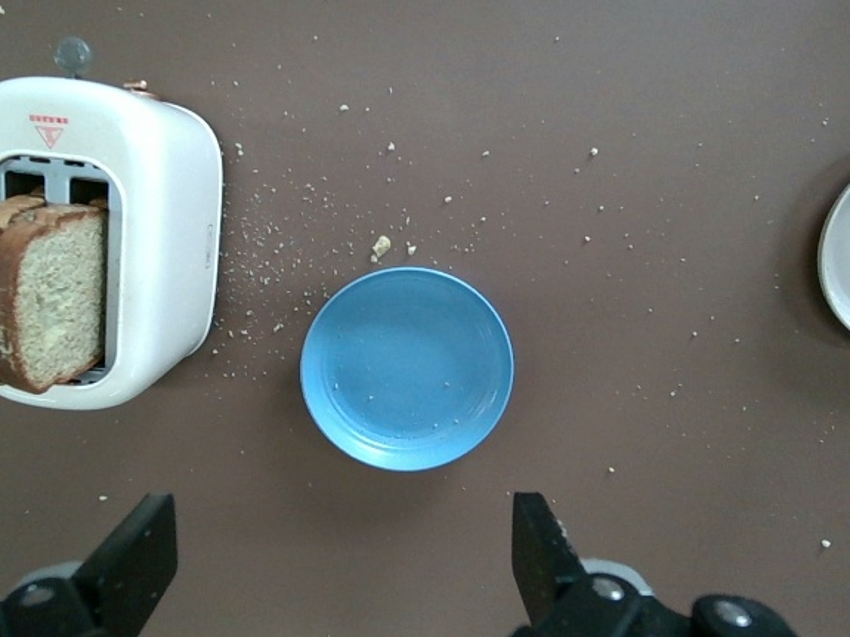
- What is the forward (approach-axis) distance from the jaw tips to the white toaster (centimeters)?
- 24.3 cm
- I'm aiming for the blue plate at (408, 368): left or right from here?
- right
- Alignment to the white toaster, two components please: lateral and vertical. Measure in centimeters.
- left: 13.7 cm / up: 8.7 cm
- How far does the hand have to reach forward to get level with the blue plate (centimeters)?
- 38.6 cm
